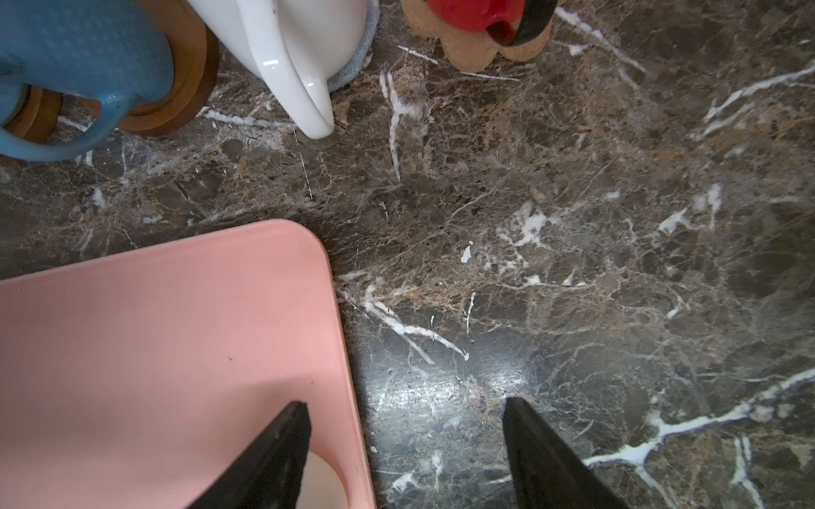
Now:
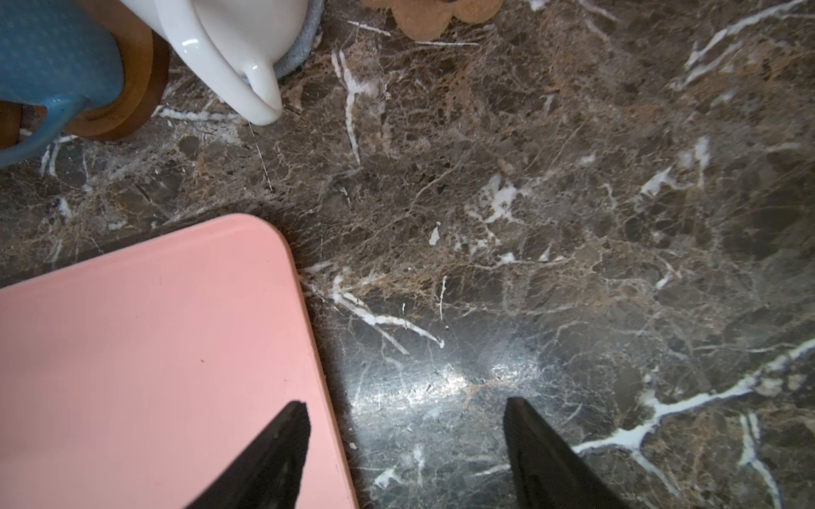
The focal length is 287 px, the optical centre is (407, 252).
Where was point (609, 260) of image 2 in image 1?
[626, 289]
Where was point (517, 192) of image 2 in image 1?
[546, 220]
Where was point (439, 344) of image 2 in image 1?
[464, 356]
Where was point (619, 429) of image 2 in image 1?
[626, 445]
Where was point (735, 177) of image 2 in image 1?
[742, 222]
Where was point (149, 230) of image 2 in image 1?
[185, 227]
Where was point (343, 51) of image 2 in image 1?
[391, 73]
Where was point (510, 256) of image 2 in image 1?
[536, 278]
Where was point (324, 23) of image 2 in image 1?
[374, 45]
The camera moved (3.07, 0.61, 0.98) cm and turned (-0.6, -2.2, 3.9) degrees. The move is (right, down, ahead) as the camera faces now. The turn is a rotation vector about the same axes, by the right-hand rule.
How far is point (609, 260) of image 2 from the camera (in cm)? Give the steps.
Match in image 1: (626, 289)
Lens distortion: small
Corrected for the turn = (626, 289) rotated by (0.6, 2.2, -3.9) degrees = (646, 271)
Parallax in x = 646 - 609 = 37 px
Pixels from centre = 646 - 407 = 239 px
Depth = (focal length * move right - pixels from centre * move ahead) / parallax = (287 * 3.07 - 239 * 0.98) / 37 = (881.09 - 234.22) / 37 = 646.87 / 37 = 17.5 cm
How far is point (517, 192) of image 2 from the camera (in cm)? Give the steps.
Match in image 1: (546, 220)
Lens distortion: small
Corrected for the turn = (546, 220) rotated by (0.6, 2.2, -3.9) degrees = (557, 206)
Parallax in x = 557 - 517 = 40 px
Pixels from centre = 557 - 407 = 150 px
Depth = (focal length * move right - pixels from centre * move ahead) / parallax = (287 * 3.07 - 150 * 0.98) / 40 = (881.09 - 147) / 40 = 734.09 / 40 = 18.4 cm
